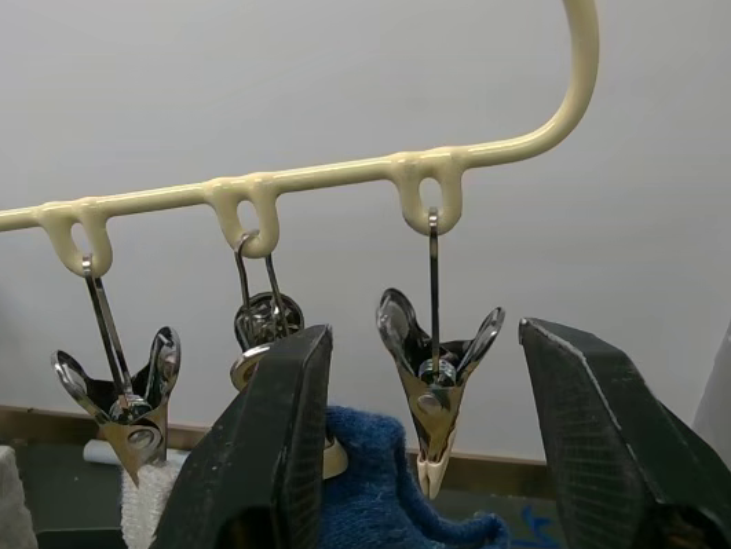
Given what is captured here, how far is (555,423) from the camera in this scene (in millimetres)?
88

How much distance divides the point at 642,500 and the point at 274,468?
0.141 ft

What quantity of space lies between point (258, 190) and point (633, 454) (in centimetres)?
13.6

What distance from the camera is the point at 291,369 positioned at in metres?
0.080

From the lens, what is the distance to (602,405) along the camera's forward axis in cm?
7.0

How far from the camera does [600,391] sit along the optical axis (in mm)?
72

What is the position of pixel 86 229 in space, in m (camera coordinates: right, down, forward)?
(-0.095, -0.015, 0.184)

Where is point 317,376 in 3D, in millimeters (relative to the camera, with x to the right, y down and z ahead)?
(-8, 17, 88)

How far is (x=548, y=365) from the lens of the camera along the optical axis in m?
0.091

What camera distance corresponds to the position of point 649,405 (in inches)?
2.73

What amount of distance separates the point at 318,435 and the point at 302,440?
0.012 metres

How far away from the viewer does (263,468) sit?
0.211 feet

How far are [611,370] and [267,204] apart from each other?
0.411 feet

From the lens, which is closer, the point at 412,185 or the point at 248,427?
the point at 248,427

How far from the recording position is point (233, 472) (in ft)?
0.211
